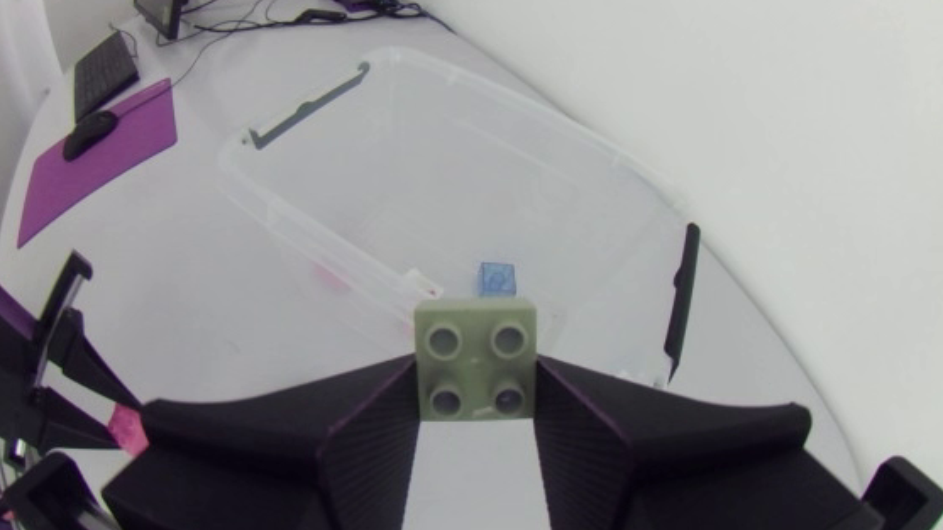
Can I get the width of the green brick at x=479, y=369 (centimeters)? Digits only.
3.0
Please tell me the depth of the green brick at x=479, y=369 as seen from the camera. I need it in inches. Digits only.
3.8
